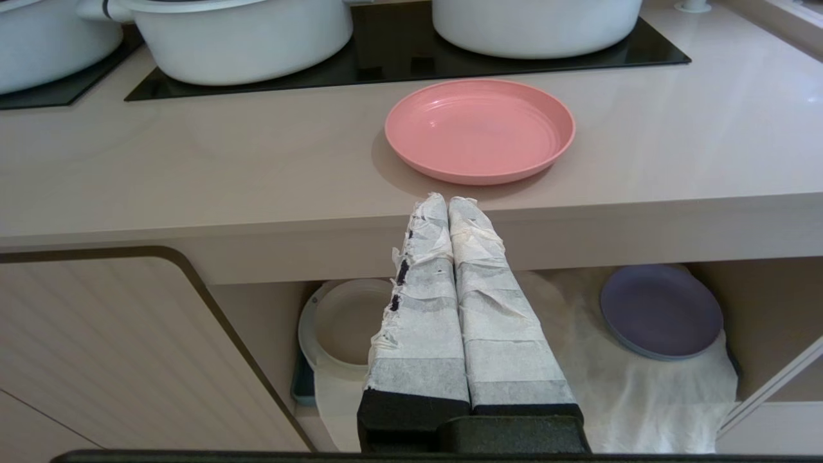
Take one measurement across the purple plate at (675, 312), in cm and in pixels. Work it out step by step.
Physical size ~ 19.9 cm
Endpoints: (601, 312), (721, 312)
Apparent size = 721 - 601 = 120 px
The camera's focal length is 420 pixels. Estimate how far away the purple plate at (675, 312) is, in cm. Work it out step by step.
Distance from the camera = focal length * physical size / apparent size = 420 * 19.9 / 120 = 69.7 cm
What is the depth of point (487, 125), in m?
0.483
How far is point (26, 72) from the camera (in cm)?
63.8
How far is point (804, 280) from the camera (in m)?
0.585
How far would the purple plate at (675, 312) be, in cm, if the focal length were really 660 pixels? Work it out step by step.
Distance from the camera = focal length * physical size / apparent size = 660 * 19.9 / 120 = 109.4 cm
